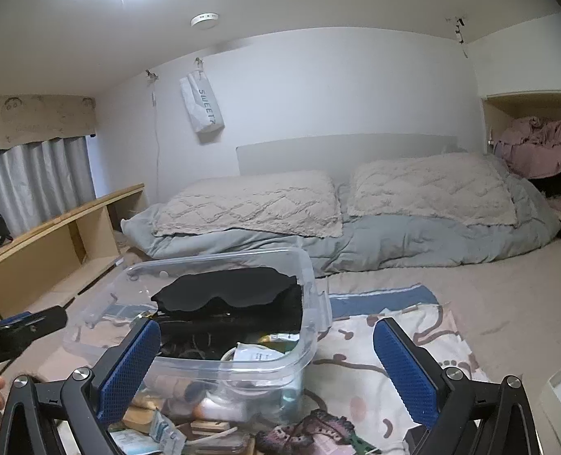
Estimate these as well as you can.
Estimate the camera's range to the spot at pixel <454, 363>. (in inches) Just the number. -> 12.3
Estimate, in the real 3D scene, the distance from the spot at pixel <259, 141> to the spot at pixel <350, 142>. (in inches) Just the number. -> 17.0
Tell me if the spot at pixel <85, 239> is beyond 95 inches from the camera. Reply YES or NO. -> NO.
Between the spot at pixel <439, 348> and the spot at pixel <454, 363>, how far is it? (in inches) Just the number. -> 1.9
please estimate depth for the spot at pixel <350, 142>
(in inches) Just the number. -> 44.1
Which has the larger depth value, the spot at pixel <227, 248> or the spot at pixel <259, 141>? -> spot at pixel <259, 141>
In three-dimensional space, how far apart are the spot at pixel <272, 279> and the spot at pixel <227, 248>? (in inches) Just the number. -> 16.6
